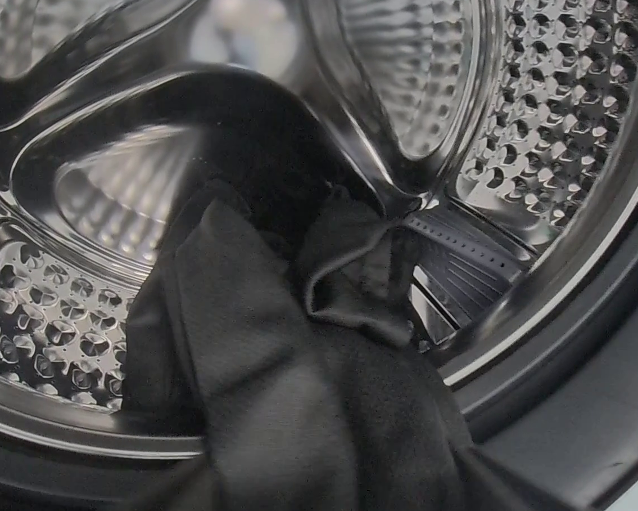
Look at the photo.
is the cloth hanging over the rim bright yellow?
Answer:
no, it's black
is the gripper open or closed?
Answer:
i can't tell, since the gripper's jaws aren't clearly visible here.
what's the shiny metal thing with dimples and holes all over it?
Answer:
a washing machine drum
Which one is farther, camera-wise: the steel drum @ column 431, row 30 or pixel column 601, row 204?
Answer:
The steel drum @ column 431, row 30
